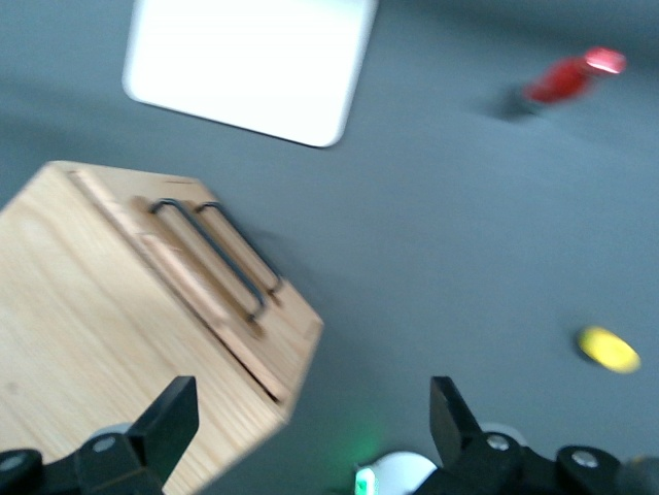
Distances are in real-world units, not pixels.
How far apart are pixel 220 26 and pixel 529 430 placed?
2.887 ft

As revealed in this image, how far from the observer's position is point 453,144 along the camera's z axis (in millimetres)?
648

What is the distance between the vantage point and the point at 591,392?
2.245ft

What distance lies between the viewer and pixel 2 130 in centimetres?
71.3

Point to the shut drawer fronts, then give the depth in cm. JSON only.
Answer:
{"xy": [192, 274], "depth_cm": 36.0}

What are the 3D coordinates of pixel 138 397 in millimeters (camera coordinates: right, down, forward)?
(-175, 134, 352)

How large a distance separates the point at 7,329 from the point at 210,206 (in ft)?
0.983

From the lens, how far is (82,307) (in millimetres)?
347

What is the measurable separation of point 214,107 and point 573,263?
657mm

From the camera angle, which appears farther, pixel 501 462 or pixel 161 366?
pixel 161 366

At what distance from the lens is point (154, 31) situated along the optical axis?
0.664 m

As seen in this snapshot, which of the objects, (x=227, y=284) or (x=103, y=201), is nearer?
(x=103, y=201)

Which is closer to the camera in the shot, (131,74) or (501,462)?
(501,462)

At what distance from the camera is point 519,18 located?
0.613 meters

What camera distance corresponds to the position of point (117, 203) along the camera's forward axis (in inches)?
13.87

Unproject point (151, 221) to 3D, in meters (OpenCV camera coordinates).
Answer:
(-0.177, -0.026, 0.385)

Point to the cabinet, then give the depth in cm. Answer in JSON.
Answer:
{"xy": [112, 340], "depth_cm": 34.8}

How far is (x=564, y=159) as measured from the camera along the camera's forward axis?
0.636 meters

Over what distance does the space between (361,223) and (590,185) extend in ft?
1.232
